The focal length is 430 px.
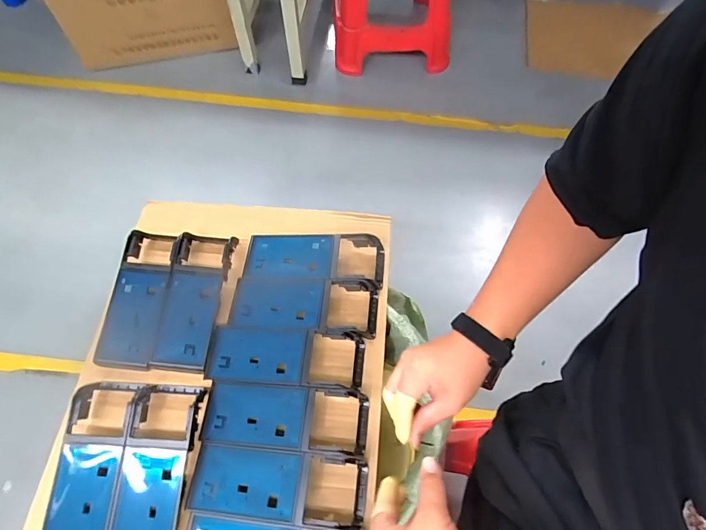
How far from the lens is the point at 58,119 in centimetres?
132.7

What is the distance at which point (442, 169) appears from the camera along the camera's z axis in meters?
1.263

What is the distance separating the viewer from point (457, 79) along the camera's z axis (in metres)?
1.593

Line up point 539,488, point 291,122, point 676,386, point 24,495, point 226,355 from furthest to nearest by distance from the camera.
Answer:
1. point 291,122
2. point 24,495
3. point 226,355
4. point 539,488
5. point 676,386

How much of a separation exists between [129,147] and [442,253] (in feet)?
3.243

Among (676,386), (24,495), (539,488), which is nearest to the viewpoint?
(676,386)

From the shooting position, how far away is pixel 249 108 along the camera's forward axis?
4.309 feet

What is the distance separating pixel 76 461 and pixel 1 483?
0.593 m

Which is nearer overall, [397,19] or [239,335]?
[239,335]

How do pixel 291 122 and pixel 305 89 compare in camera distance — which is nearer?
pixel 291 122

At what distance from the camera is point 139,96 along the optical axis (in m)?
1.374

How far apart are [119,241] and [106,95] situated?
472mm

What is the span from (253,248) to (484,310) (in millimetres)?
362

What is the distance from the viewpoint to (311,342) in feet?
1.900

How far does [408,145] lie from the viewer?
1.282 meters

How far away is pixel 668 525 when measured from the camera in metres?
0.269

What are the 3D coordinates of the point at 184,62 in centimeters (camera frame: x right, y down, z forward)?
(-53.5, -64.6, 138.7)

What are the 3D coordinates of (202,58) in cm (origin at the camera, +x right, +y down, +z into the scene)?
(-47.7, -65.7, 138.3)

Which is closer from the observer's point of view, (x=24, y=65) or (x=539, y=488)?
(x=539, y=488)

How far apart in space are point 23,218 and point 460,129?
134.4 centimetres

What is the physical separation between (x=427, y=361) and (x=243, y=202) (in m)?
0.936

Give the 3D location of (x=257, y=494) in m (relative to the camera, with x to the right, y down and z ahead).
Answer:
(-0.110, 0.264, 0.500)

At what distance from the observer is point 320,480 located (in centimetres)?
53.0
